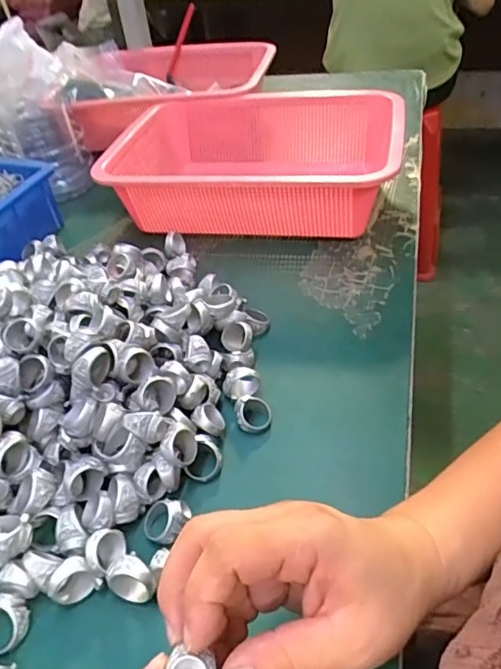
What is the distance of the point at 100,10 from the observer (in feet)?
5.290

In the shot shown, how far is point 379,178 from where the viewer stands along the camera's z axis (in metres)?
0.459

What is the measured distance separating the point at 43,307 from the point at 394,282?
29.6 cm

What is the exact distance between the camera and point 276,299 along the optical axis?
47.8 centimetres

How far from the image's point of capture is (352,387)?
0.398 m

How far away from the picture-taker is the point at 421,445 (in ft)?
3.797

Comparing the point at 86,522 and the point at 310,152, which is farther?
the point at 310,152

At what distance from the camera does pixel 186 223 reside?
551 mm

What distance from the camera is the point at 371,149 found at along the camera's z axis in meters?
0.599

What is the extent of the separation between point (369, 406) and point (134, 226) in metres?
0.334

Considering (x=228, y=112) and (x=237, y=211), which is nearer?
(x=237, y=211)

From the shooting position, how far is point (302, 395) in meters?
0.399

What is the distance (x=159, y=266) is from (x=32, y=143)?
0.268m

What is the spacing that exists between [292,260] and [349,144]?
0.191 meters

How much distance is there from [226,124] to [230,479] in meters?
0.458

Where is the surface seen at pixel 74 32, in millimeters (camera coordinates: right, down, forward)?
(-573, -983, 1742)

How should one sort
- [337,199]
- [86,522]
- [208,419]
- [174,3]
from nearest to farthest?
[86,522]
[208,419]
[337,199]
[174,3]

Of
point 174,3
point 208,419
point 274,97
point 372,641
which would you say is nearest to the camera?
point 372,641

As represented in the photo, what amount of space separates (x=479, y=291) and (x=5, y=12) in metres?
1.351

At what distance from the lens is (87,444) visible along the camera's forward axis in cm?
35.4

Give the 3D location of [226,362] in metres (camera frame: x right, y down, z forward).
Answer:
(-0.019, 0.022, 0.417)

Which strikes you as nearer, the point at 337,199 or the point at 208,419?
the point at 208,419

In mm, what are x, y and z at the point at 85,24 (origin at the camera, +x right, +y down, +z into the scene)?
(-523, -983, 1697)
